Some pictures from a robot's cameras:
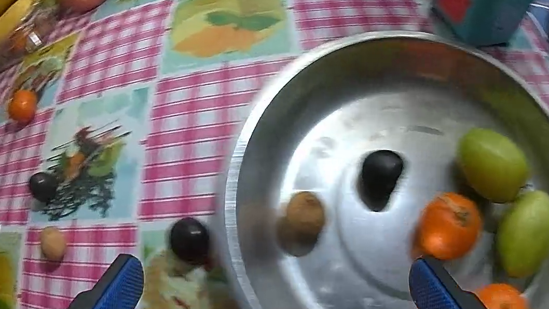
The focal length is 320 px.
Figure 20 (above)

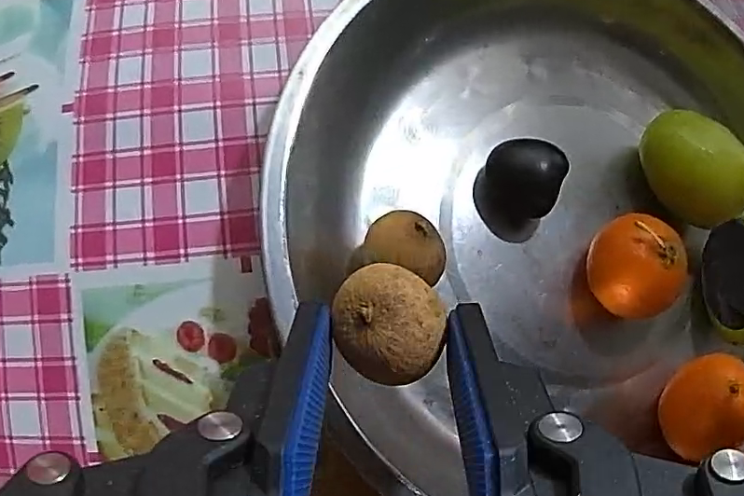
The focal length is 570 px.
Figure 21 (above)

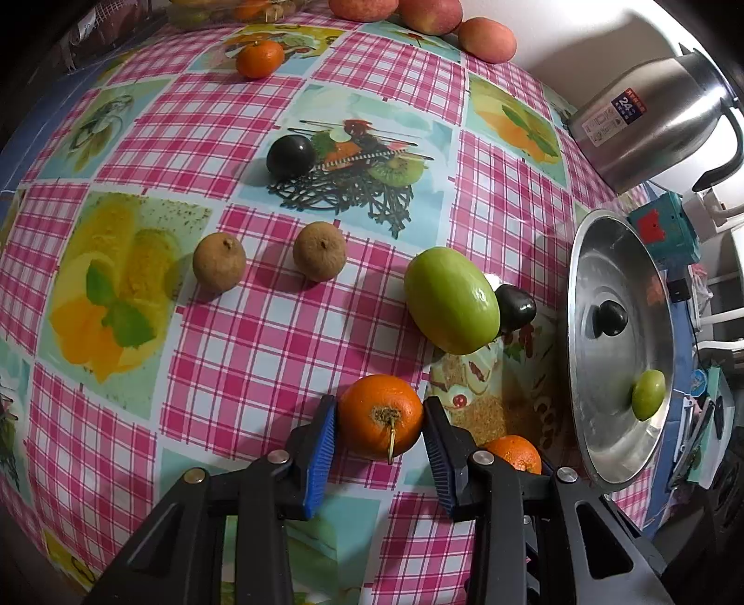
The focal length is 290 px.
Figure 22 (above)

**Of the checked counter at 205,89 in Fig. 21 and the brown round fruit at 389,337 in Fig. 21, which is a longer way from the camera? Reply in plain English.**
The checked counter is more distant.

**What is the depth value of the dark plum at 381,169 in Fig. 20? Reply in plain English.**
Approximately 171 mm.

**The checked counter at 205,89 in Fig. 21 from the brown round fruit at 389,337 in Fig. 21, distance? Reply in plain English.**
128 mm or so.

